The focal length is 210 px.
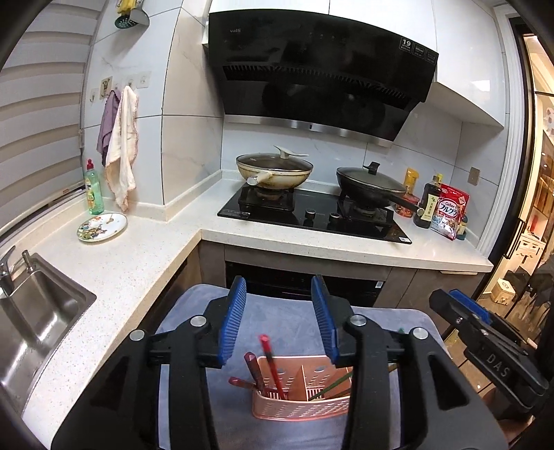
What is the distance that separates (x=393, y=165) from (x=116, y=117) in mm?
1326

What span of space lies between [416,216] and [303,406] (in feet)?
3.440

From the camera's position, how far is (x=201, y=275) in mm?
768

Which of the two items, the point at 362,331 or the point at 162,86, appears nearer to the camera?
the point at 362,331

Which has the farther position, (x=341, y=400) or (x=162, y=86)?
(x=162, y=86)

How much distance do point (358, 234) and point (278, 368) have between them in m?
0.610

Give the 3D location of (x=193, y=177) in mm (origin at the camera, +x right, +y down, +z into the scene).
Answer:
(-360, -203, 840)

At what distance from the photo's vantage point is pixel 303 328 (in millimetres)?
434

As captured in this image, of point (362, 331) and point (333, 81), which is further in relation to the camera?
point (333, 81)

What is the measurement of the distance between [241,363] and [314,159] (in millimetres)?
1021

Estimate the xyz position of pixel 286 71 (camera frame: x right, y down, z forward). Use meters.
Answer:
(0.037, -0.630, 0.711)

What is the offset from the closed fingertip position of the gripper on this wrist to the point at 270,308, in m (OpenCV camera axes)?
(-0.017, 0.164, 0.349)

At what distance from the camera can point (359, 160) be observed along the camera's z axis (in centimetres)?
107.8

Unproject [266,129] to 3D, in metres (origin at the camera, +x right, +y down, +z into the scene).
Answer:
(-0.059, -0.507, 1.058)

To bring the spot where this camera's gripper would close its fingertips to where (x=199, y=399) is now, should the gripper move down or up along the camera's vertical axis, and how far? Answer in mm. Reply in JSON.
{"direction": "down", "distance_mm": 19}

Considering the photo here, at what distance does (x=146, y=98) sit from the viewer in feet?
1.613

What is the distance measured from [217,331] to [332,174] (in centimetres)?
114.7

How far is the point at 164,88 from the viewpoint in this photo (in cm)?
48.0

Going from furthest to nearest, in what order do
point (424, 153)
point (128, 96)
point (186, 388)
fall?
1. point (424, 153)
2. point (128, 96)
3. point (186, 388)

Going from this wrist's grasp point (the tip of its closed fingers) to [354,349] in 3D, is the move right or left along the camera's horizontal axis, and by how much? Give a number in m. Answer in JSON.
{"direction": "right", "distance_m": 0.029}

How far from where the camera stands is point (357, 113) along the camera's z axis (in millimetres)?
858

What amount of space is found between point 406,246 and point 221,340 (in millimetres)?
814

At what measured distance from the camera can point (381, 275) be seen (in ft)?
2.269

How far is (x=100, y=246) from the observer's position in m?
0.477

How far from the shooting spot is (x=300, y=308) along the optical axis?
49.0 centimetres

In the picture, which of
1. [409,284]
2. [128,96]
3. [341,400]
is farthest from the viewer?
[409,284]

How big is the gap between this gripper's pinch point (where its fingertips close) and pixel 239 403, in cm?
30.5
